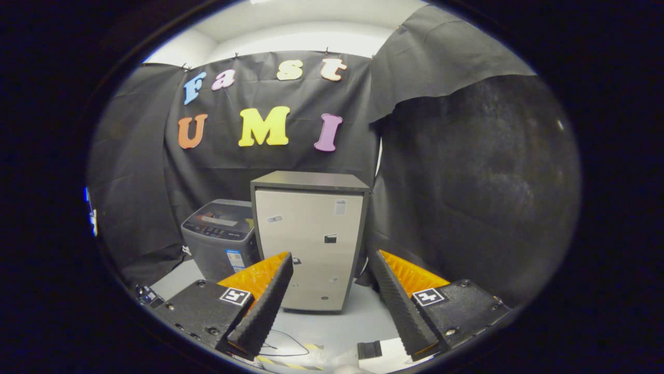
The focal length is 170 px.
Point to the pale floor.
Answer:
[332, 324]

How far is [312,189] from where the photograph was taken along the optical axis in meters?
0.509

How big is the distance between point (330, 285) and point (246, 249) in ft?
1.291

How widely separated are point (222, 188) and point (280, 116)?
2.378 feet

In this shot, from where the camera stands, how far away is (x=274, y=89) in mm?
921

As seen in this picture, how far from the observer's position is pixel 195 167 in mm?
939

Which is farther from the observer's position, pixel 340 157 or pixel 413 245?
pixel 340 157

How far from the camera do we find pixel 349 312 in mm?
785

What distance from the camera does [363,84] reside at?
100.6 cm

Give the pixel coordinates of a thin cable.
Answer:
(282, 345)

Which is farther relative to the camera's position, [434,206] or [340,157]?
[340,157]

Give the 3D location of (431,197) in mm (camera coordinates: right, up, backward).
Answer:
(401, -42, -623)

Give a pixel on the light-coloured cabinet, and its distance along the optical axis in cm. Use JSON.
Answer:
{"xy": [308, 241], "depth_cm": 54.5}

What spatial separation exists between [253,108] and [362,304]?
5.699ft

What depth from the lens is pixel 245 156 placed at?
101.1 centimetres

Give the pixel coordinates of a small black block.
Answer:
(369, 349)

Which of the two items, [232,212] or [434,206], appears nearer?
[434,206]

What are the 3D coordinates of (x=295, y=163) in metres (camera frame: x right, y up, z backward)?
(-0.278, 0.190, -1.095)

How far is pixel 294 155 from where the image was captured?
1.078 m

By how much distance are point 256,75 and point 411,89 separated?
1.102 meters

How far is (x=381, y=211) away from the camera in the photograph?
108.3 centimetres

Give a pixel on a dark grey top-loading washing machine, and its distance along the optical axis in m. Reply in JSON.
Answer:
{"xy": [221, 237], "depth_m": 0.514}
